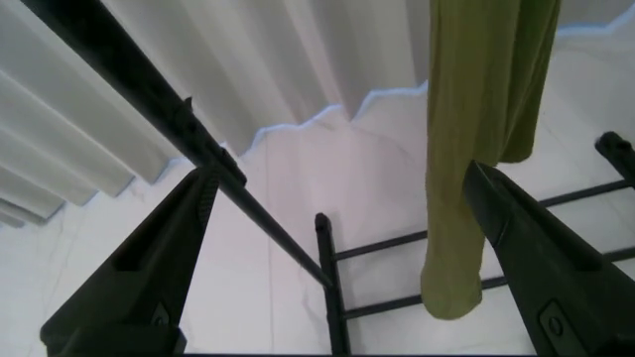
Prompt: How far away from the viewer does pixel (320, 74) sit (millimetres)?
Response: 1030mm.

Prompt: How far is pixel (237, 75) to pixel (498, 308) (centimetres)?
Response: 94.7cm.

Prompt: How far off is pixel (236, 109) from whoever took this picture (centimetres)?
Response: 109.4cm.

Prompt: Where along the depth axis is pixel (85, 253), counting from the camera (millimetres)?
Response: 1155mm.

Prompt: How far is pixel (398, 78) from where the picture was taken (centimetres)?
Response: 105.6cm.

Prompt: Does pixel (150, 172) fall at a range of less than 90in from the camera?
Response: Yes.

